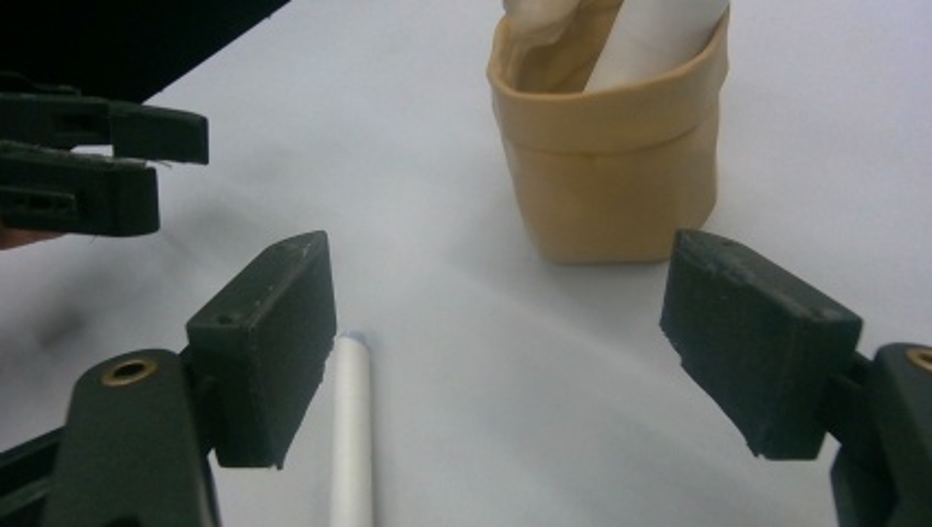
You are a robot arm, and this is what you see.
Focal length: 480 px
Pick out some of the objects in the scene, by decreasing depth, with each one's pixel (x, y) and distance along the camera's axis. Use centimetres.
- white cylindrical object: [352, 460], 15.0 cm
- tan cup: [607, 176], 13.5 cm
- white cylindrical object: [647, 40], 11.9 cm

